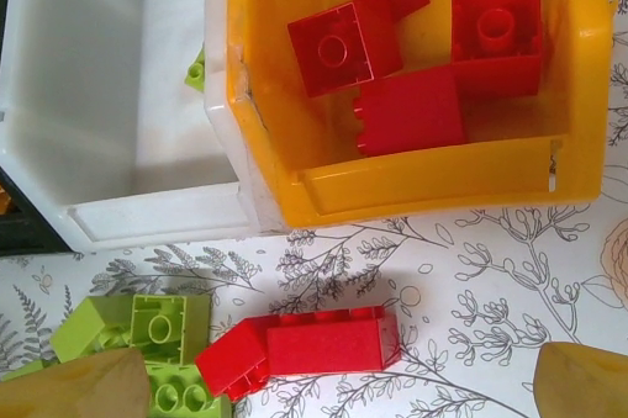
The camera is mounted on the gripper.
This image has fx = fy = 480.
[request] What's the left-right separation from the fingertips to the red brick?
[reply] 0.2 centimetres to the left
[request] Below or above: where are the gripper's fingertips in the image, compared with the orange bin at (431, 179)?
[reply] below
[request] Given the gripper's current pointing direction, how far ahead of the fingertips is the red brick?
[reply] 7.4 centimetres
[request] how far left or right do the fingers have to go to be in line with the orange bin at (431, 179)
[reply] 3.5 centimetres to the right
